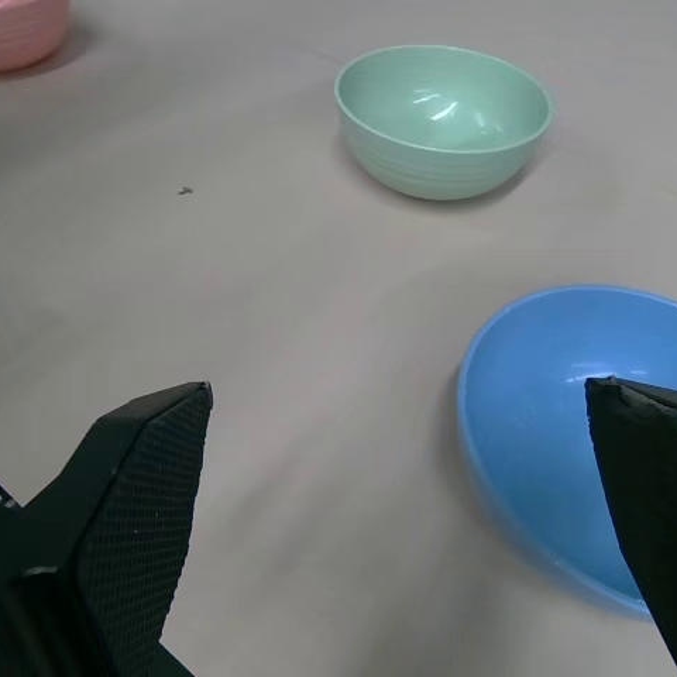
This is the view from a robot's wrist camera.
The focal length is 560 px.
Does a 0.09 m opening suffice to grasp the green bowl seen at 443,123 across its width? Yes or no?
No.
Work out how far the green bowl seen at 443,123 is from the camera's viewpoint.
38.8 cm.
